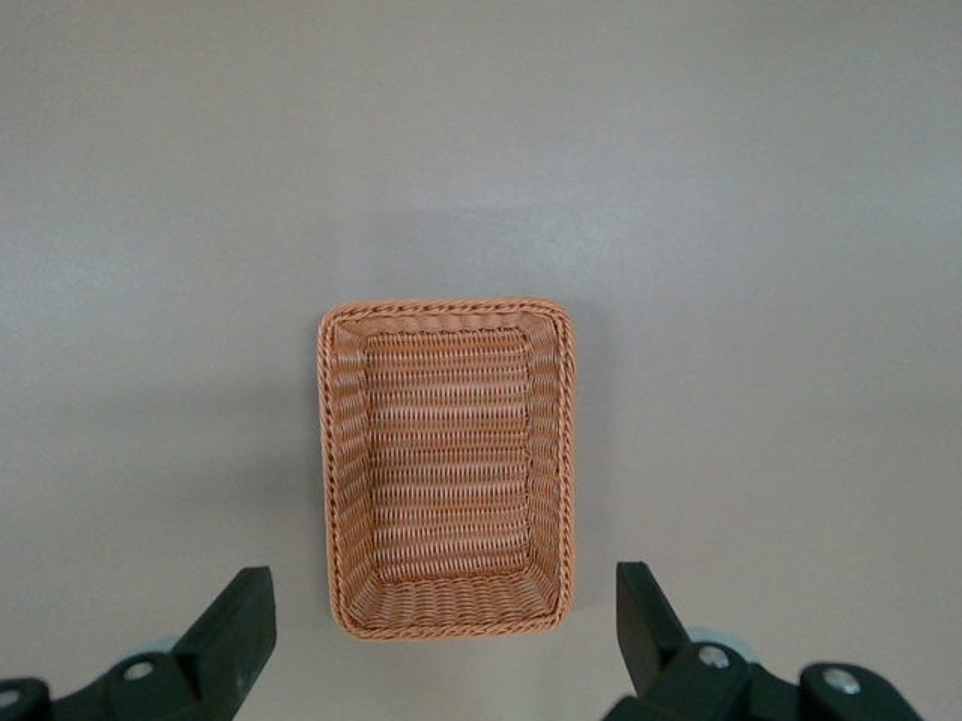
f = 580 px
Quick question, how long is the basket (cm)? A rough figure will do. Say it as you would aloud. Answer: thirty-four centimetres
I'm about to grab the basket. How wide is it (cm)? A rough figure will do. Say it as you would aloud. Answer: twenty-four centimetres
